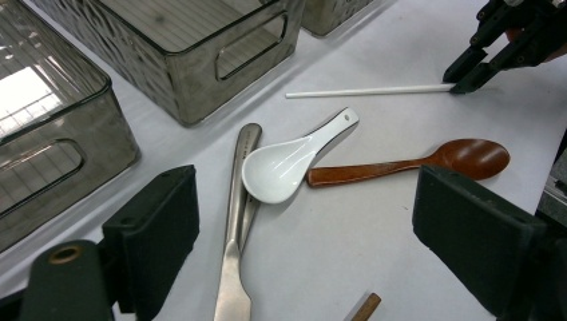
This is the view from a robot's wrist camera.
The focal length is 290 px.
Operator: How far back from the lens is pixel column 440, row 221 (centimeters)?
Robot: 8.4 centimeters
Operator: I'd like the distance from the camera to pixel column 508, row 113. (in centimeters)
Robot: 30.9 centimeters
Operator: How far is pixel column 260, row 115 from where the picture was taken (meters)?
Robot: 0.259 meters
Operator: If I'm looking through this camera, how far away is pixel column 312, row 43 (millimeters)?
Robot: 320 millimeters
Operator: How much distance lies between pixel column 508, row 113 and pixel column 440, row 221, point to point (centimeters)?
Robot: 30.8 centimeters
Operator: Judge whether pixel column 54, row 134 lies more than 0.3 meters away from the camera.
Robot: No
